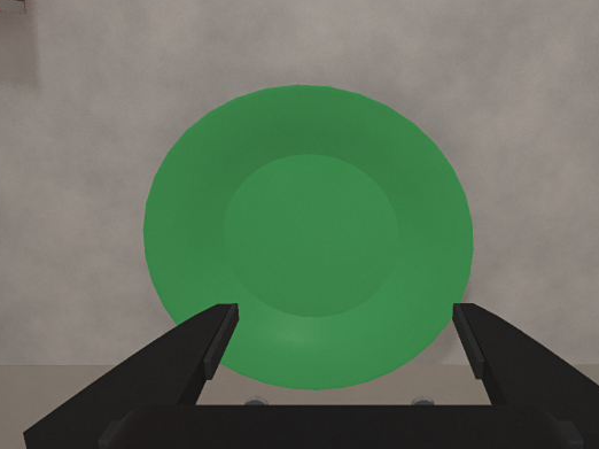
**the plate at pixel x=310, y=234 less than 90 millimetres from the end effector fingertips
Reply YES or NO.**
NO.

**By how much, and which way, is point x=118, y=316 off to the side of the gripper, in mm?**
165 millimetres to the left.

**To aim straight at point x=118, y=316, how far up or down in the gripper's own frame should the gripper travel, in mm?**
89 millimetres down.

